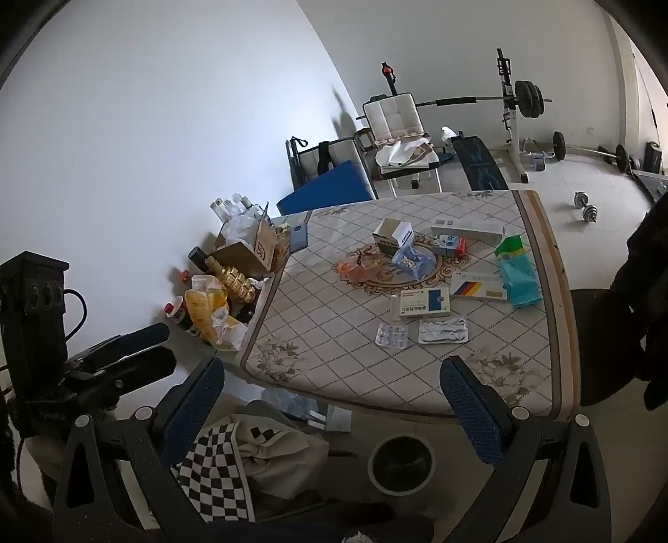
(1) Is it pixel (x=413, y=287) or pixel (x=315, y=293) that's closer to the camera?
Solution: pixel (x=413, y=287)
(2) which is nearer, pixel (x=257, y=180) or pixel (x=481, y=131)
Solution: pixel (x=257, y=180)
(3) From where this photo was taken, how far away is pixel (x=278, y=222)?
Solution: approx. 105 cm
